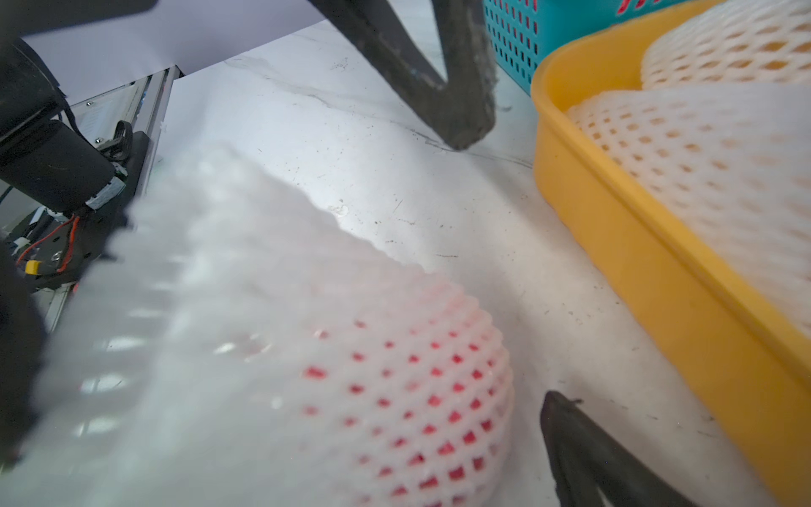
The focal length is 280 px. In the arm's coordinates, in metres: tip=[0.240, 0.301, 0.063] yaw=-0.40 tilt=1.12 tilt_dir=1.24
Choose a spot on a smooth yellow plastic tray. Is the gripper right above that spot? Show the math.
Smooth yellow plastic tray: pixel (730, 342)
Spot straight below the gripper: (417, 430)
Error right in the picture: about 0.104 m
Error up in the picture: about 0.015 m
Picture right, in the arm's axes = (cos(yaw), sin(yaw)) = (cos(-0.40), sin(-0.40)) = (0.921, -0.389)
Picture up, in the arm's axes = (-sin(yaw), cos(yaw)) = (0.389, 0.921)
Move = error right * picture right + error up * picture up = 0.104 * (0.921, -0.389) + 0.015 * (0.389, 0.921) = (0.102, -0.027) m
Goal = tip + move = (0.240, 0.301) + (0.102, -0.027) = (0.342, 0.274) m
Length of the move = sqrt(0.102^2 + (-0.027)^2) = 0.106 m
Lined up (within 0.02 m)? 0.106 >= 0.02, so no
